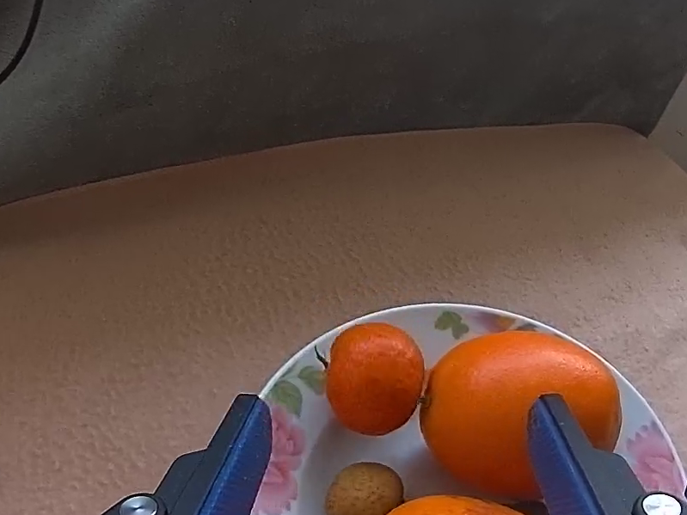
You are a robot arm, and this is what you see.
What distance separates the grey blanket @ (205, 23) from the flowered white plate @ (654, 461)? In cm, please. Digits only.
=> 28.4
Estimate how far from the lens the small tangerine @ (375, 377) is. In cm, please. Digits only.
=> 17.5
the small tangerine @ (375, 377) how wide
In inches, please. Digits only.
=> 1.3
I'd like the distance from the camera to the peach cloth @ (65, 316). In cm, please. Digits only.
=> 21.6
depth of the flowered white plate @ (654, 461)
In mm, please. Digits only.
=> 198
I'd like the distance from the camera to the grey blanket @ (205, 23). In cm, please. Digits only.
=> 22.0
